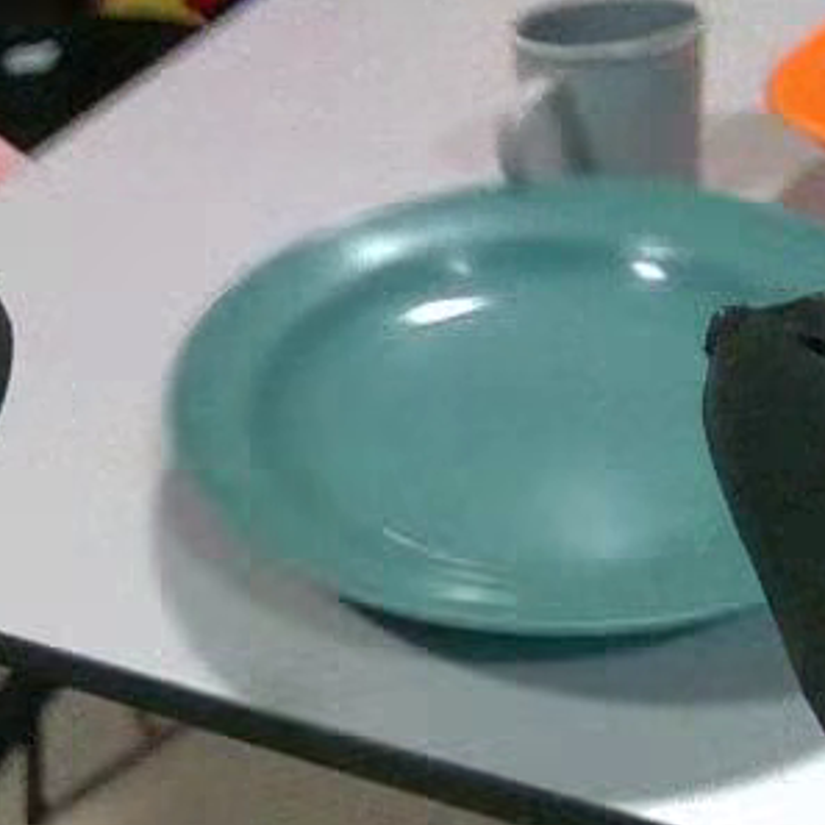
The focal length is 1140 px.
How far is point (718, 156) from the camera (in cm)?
49.0
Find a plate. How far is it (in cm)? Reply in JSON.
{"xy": [437, 406], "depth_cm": 35.5}
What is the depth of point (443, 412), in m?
0.351
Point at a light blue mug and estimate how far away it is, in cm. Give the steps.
Pixel: (604, 65)
Opposite edges: (523, 88), (701, 88)
Size in the image = 701 - 523 = 178 px
Actual size: about 6.9 cm
Depth = focal length * actual size / size in the image = 1140 * 6.9 / 178 = 44.2 cm
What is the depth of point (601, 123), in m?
0.432
